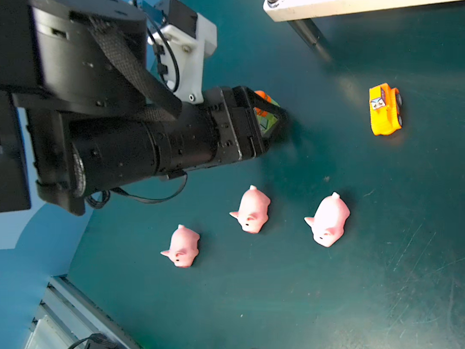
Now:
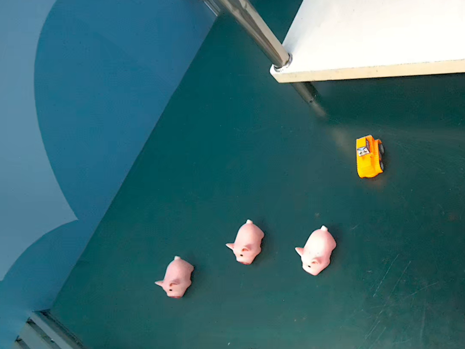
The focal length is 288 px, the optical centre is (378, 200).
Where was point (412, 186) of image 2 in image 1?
[437, 144]
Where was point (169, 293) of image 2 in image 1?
[176, 263]
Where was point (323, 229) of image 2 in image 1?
[335, 196]
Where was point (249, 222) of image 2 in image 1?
[253, 188]
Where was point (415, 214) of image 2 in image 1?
[441, 178]
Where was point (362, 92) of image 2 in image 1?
[374, 29]
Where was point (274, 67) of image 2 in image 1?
[268, 2]
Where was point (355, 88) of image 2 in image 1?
[365, 25]
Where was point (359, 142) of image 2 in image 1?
[373, 92]
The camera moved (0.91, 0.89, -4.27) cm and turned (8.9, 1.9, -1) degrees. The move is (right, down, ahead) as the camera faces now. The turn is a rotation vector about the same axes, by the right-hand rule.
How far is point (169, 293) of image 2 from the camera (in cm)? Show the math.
Same point in image 1: (176, 263)
Lens distortion: small, but non-square pixels can throw off triangulation
Depth by eye ≈ 38.2 cm
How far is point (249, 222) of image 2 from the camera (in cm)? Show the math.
Same point in image 1: (253, 188)
Lens distortion: small
Without the rotation = (253, 188) rotated by (-8.9, -1.9, 1) degrees = (241, 231)
Disparity in y = 231 - 222 = 9 px, too small to triangulate
Depth by eye ≈ 36.7 cm
